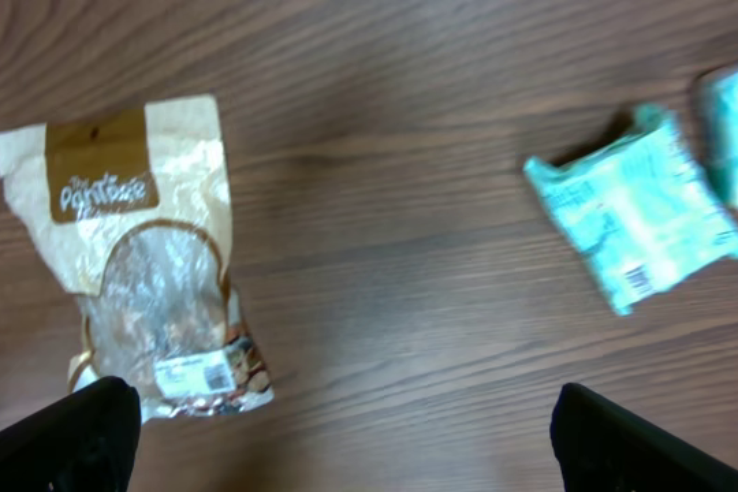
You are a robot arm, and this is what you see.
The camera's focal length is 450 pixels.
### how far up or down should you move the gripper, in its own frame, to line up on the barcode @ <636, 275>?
down: 5.9 cm

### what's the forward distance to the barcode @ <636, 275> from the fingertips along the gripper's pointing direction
approx. 15.9 cm

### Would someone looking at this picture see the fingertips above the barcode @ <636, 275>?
no

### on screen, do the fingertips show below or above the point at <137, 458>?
above

